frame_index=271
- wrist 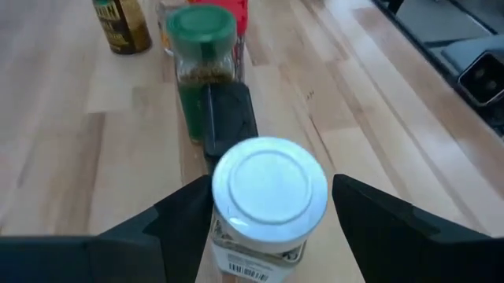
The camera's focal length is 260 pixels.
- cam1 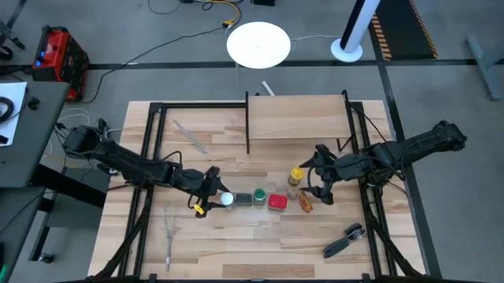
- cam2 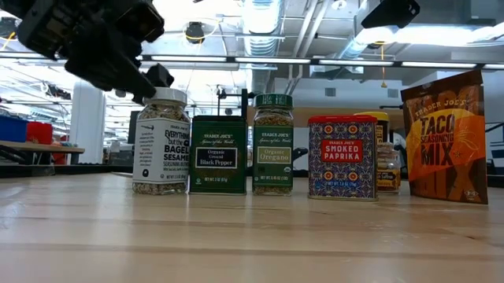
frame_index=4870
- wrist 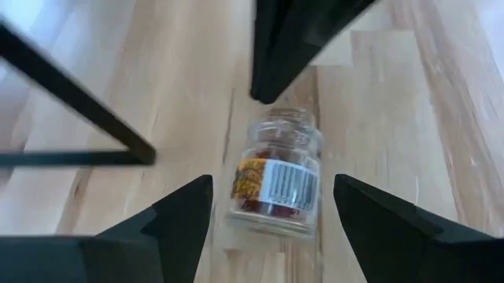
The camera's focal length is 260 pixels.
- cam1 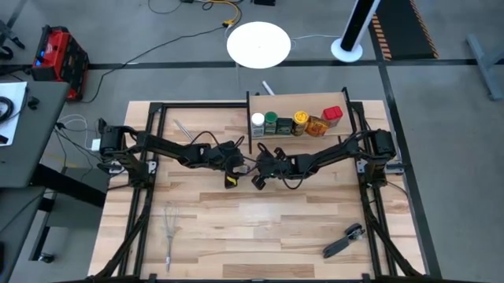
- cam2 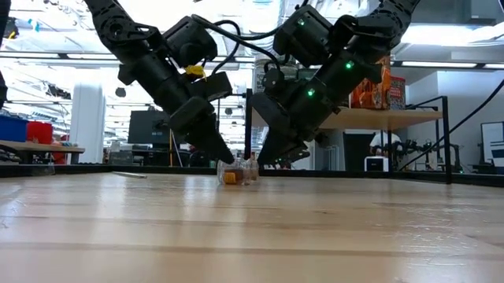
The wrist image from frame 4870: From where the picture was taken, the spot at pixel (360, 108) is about 16 centimeters away.
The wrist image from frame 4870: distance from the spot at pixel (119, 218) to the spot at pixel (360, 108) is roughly 16 centimeters
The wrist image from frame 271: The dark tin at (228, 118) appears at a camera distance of 15 centimeters.
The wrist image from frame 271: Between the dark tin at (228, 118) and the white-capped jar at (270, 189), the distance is 6 centimeters.
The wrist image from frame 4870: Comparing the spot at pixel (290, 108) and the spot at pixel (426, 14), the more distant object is the spot at pixel (426, 14).
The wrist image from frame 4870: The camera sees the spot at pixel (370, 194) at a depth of 8 centimeters.
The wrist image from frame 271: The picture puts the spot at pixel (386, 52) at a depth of 33 centimeters.
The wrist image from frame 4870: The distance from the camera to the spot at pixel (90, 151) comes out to 16 centimeters.
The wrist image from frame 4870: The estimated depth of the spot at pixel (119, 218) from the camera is 15 centimeters.
